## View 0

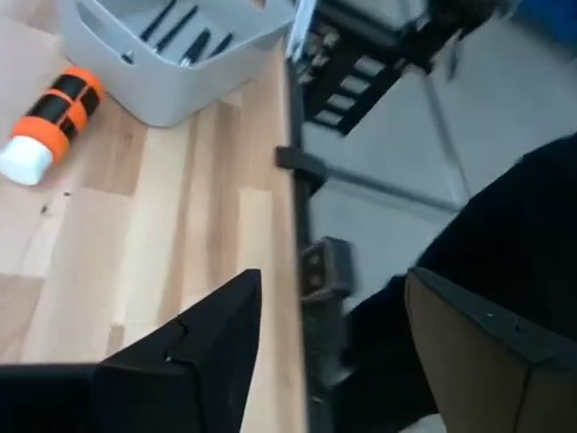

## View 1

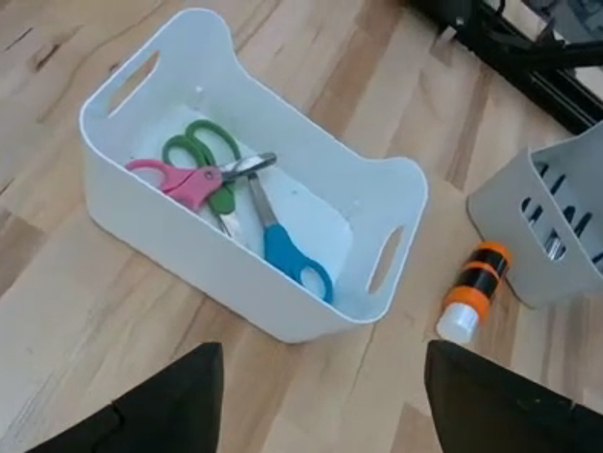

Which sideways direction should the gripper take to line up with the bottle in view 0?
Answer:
left
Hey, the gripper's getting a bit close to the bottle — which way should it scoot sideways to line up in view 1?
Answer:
right
